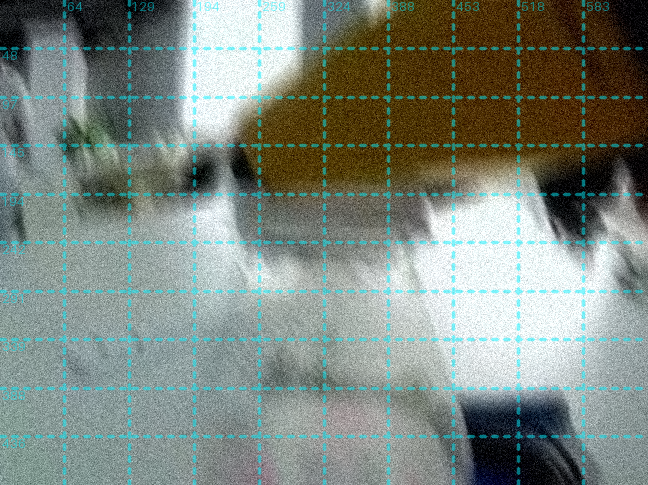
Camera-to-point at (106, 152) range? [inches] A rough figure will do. 122 inches
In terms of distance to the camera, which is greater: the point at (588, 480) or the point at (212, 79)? the point at (212, 79)
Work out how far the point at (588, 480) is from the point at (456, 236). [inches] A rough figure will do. 25 inches
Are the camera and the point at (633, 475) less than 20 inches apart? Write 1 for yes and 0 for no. 1
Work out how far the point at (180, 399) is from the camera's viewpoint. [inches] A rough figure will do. 10 inches
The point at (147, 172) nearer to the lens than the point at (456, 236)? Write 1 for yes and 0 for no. 0
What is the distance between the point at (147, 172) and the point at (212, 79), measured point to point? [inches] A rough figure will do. 45 inches
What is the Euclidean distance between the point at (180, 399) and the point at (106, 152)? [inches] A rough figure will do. 133 inches
